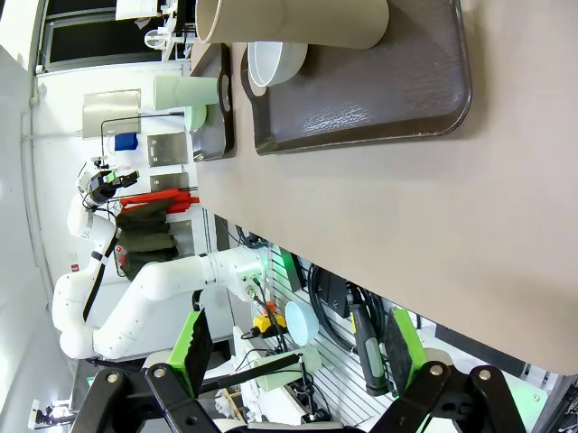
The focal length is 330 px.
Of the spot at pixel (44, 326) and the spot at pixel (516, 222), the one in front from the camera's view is the spot at pixel (516, 222).
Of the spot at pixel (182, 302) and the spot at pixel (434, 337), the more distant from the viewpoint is the spot at pixel (182, 302).
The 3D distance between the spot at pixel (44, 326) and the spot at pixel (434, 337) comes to 4300 millimetres.
